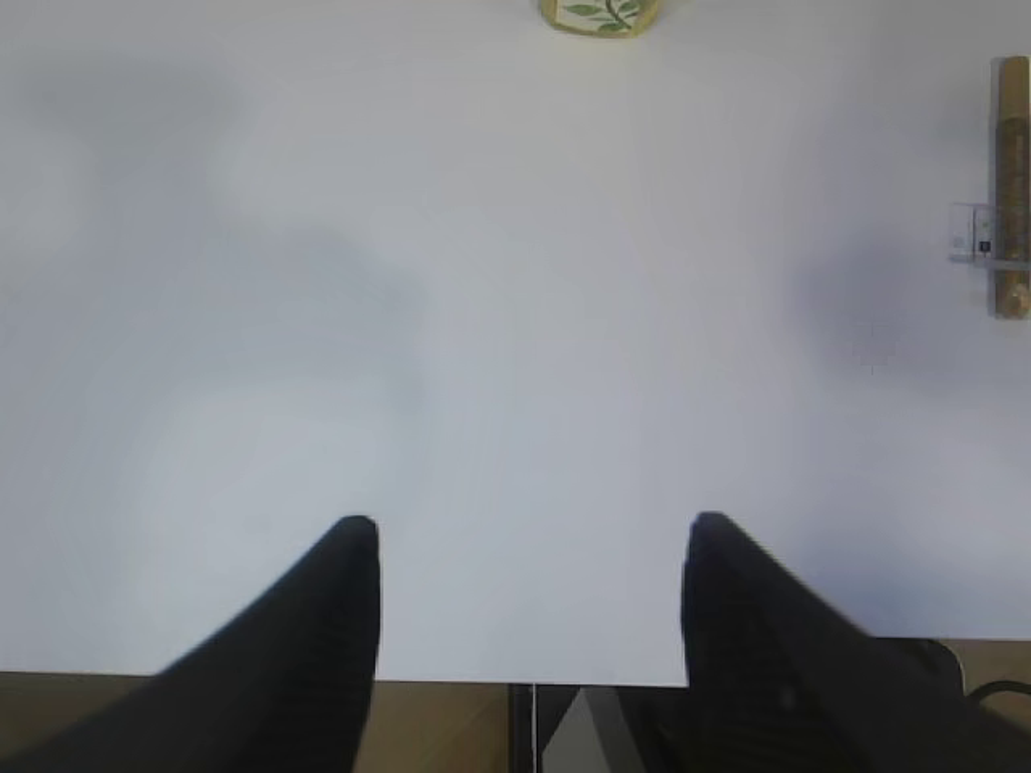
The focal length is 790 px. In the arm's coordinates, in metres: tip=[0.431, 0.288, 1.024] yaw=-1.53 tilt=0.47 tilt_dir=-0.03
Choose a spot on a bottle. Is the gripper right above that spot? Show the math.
Bottle: pixel (603, 24)
Where the gripper would land: (502, 482)
Offset right in the picture ≈ 0.047 m
Offset up in the picture ≈ 0.220 m
Picture right, in the arm's axes = (cos(yaw), sin(yaw)) = (cos(-1.53), sin(-1.53)) = (0.041, -0.999)
Picture up, in the arm's axes = (-sin(yaw), cos(yaw)) = (0.999, 0.041)
Move = offset right × picture right + offset up × picture up = 0.047 × (0.041, -0.999) + 0.220 × (0.999, 0.041) = (0.222, -0.038) m
Target = tip + move = (0.431, 0.288) + (0.222, -0.038) = (0.653, 0.250) m
Length of the move = √(0.222² + (-0.038)²) = 0.225 m
Lined up (within 0.02 m)? 0.225 ≥ 0.02, so no
